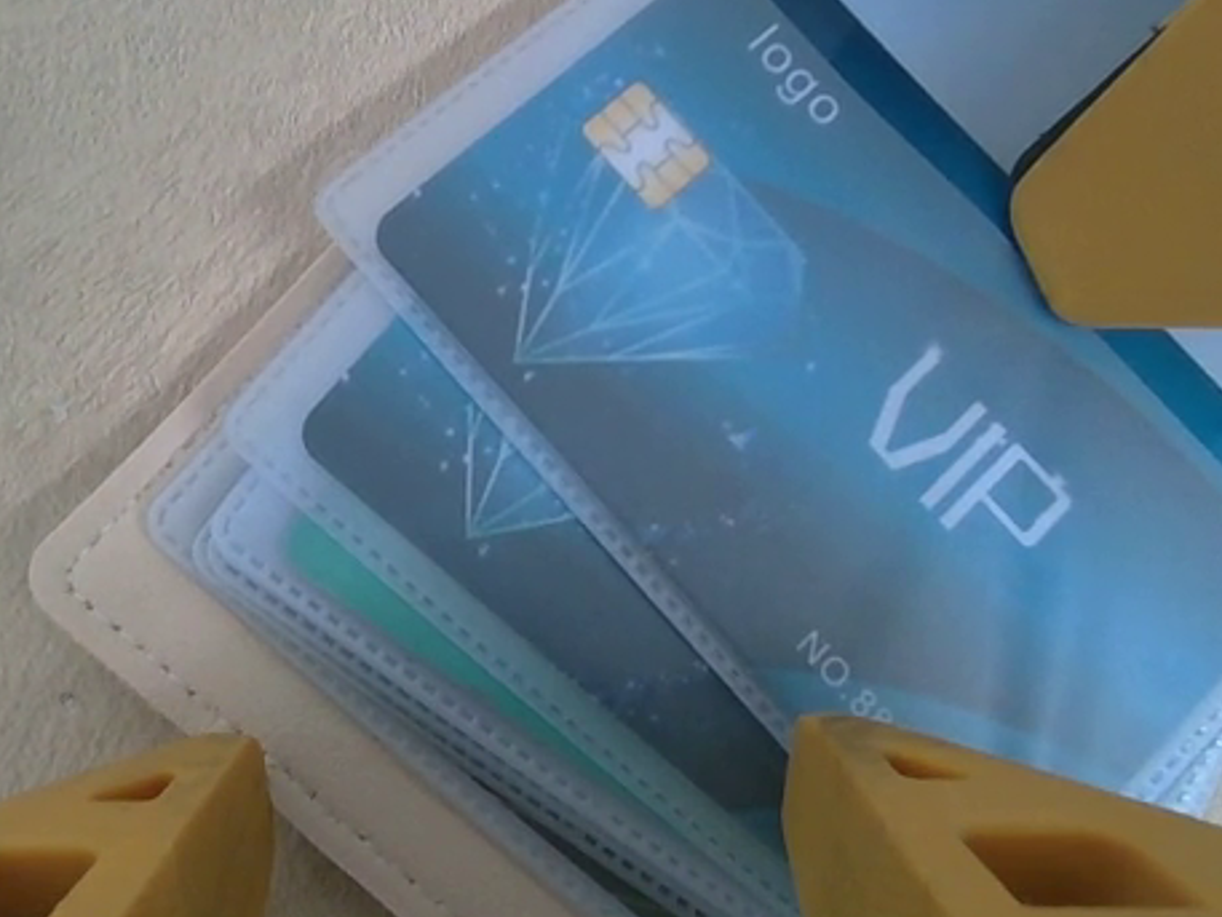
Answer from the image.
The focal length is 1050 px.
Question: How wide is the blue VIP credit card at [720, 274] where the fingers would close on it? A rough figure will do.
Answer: Maybe 2 inches.

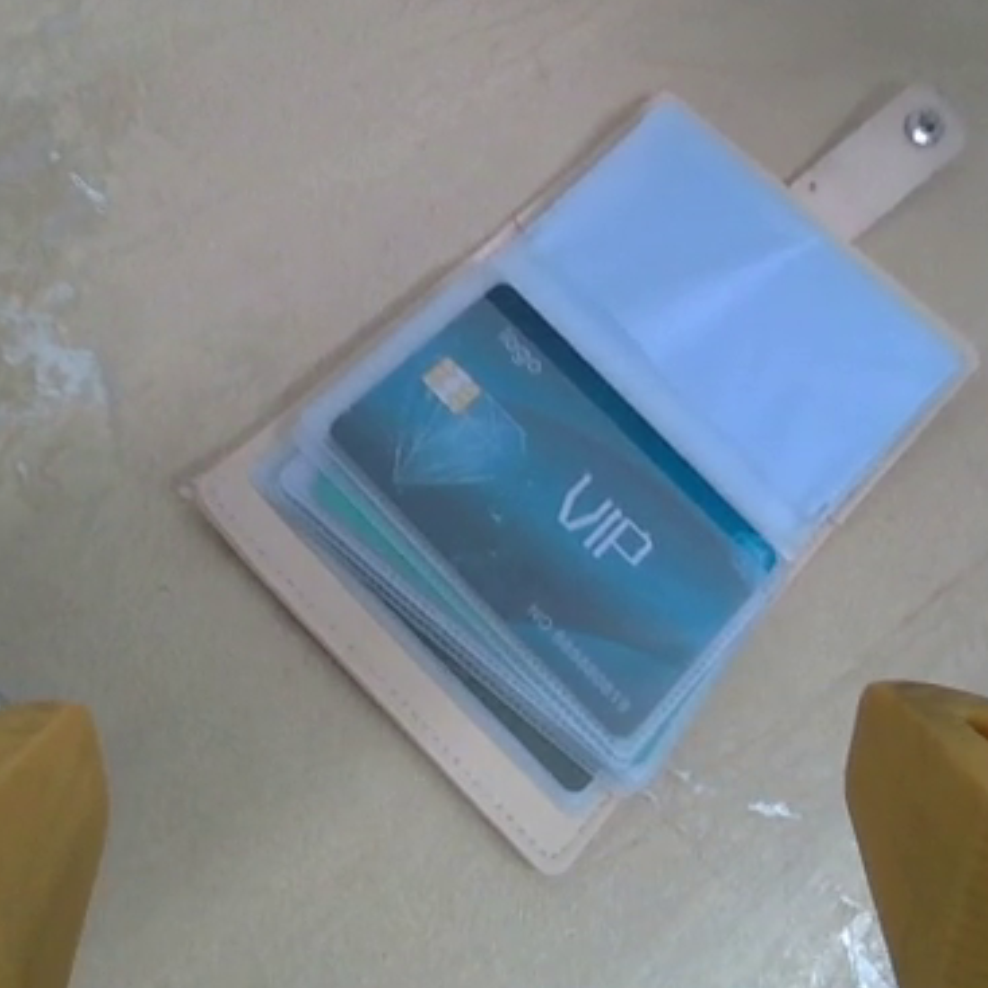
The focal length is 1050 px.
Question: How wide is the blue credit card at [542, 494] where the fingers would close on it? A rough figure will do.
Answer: Maybe 2 inches.

